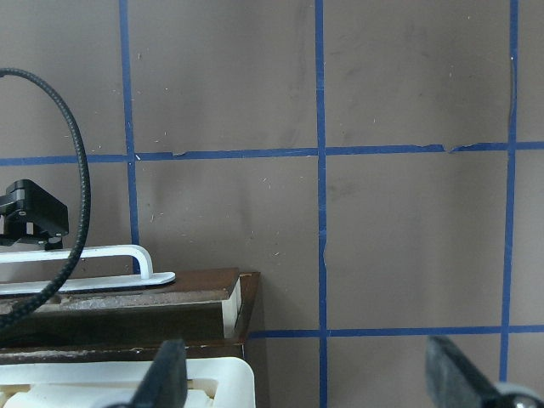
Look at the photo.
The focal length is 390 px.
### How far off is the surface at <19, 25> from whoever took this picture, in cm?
Roughly 49.1cm

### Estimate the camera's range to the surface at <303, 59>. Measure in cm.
Roughly 48.6cm

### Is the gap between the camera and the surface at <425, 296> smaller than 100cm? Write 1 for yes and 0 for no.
1

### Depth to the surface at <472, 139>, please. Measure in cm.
Roughly 49.1cm

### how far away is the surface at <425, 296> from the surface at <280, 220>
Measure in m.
Roughly 0.212m

